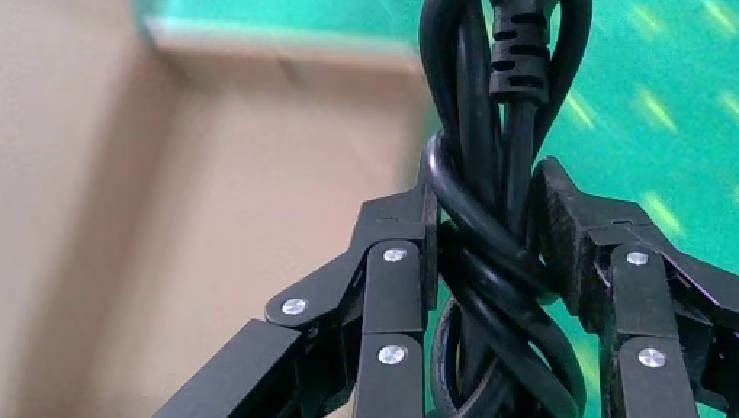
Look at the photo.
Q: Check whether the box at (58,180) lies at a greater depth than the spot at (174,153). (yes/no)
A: No
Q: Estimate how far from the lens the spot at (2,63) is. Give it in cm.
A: About 33.1 centimetres.
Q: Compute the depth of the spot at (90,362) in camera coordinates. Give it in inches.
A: 14.9 inches, roughly.
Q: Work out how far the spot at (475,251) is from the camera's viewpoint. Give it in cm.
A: Maybe 13.7 centimetres.
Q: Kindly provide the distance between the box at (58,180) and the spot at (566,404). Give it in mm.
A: It comes to 291 millimetres.
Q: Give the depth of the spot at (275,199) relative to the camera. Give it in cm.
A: The spot at (275,199) sits about 37.2 centimetres away.
